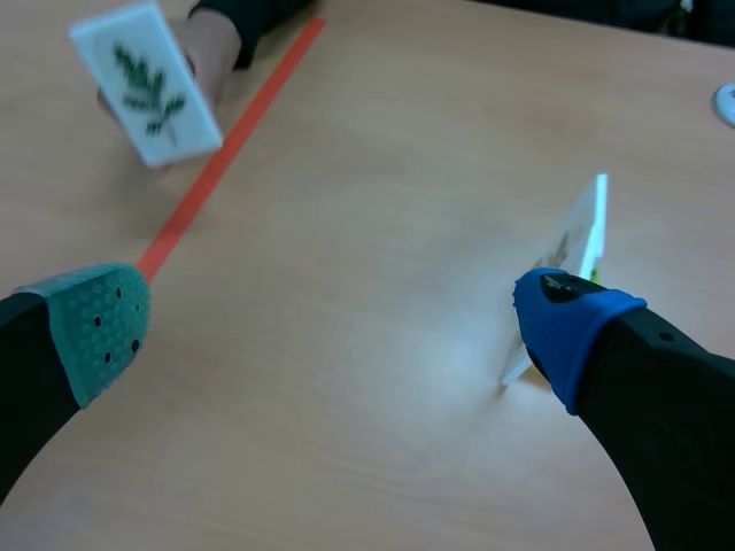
<question>What is the distance between the camera and the card at 146,83 in centimeters? A rough figure will do. Reply in plain English.</question>
<answer>Somewhere near 29 cm.</answer>
<question>How far would I have to move to get from the card at 146,83 to the spot at 632,534 in a straight line in centimeters? A rough figure will do. Reply in plain English.</question>
<answer>approx 42 cm</answer>
<question>Find the depth of the spot at 634,406. Measure in centimeters. A rough figure will do. Reply in plain English.</question>
<answer>About 8 cm from the camera.</answer>
<question>Need depth of the spot at 22,85 from the camera. Measure in centimeters. A rough figure will do. Reply in plain English.</question>
<answer>Depth: 47 cm.</answer>
<question>What's the distance from my viewpoint to the spot at 632,534 in centimeters? A rough figure will do. Reply in plain English.</question>
<answer>27 cm, roughly.</answer>
<question>Tell me how far into the scene the spot at 508,201 sits, measured from the camera. Measure in centimeters. A rough figure will do. Reply in plain English.</question>
<answer>Roughly 40 cm.</answer>
